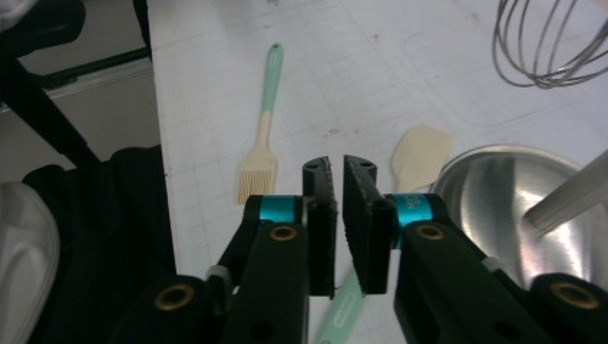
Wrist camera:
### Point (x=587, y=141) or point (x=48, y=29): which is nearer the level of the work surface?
Point (x=587, y=141)

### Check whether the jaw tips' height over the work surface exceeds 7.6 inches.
No

